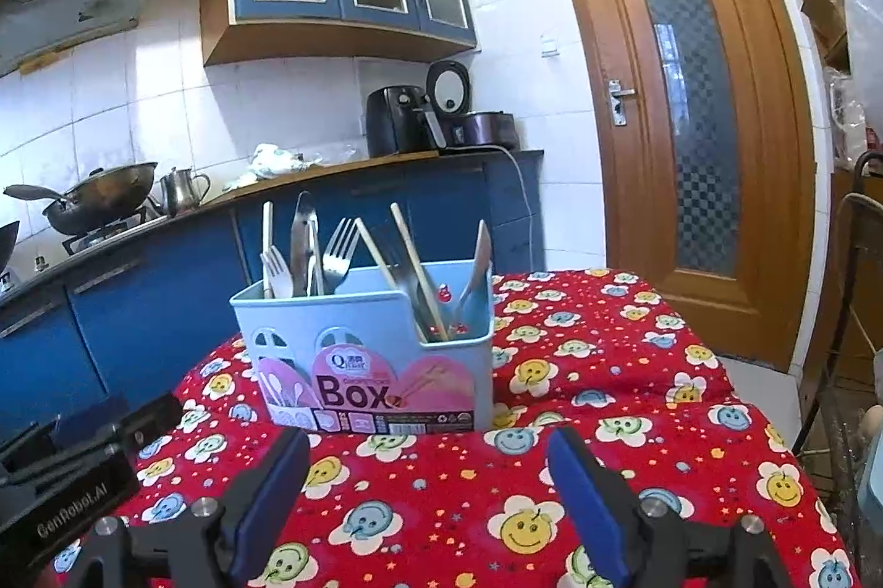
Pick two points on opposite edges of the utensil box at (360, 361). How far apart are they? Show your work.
Actual span ≈ 12.7 cm
Edges: (360, 433), (362, 268)
Apparent span = √((362 - 360)² + (433 - 268)²) = 165 px
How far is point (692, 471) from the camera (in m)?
0.173
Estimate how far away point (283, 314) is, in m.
0.247
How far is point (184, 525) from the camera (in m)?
0.061
